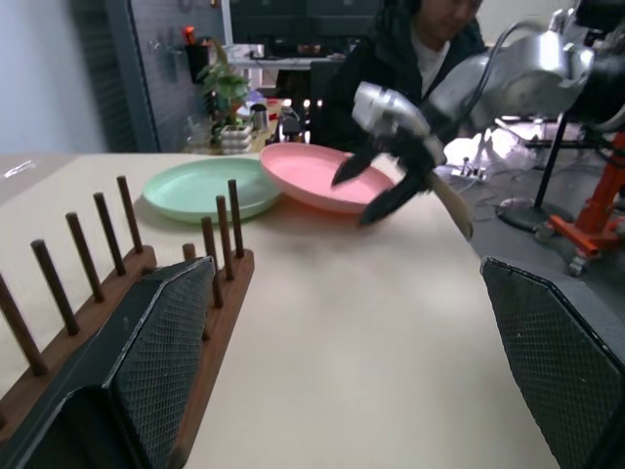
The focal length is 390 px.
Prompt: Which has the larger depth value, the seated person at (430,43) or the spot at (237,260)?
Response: The seated person at (430,43)

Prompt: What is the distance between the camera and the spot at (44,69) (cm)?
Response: Roughly 87.5 centimetres

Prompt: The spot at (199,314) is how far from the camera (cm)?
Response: Roughly 9.2 centimetres

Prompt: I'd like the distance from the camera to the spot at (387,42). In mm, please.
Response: Roughly 915 millimetres

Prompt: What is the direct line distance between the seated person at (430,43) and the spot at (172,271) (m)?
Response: Roughly 0.991 metres

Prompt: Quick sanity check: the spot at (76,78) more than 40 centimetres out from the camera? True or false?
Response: True

